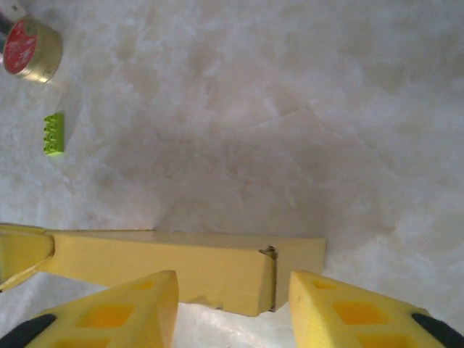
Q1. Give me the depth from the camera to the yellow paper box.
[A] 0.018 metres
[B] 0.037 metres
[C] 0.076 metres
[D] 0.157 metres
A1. [D] 0.157 metres

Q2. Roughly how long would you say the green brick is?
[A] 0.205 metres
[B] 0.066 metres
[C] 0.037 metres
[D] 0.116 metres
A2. [B] 0.066 metres

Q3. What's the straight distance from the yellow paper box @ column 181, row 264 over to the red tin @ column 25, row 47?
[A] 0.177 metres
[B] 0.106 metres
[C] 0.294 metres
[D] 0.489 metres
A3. [D] 0.489 metres

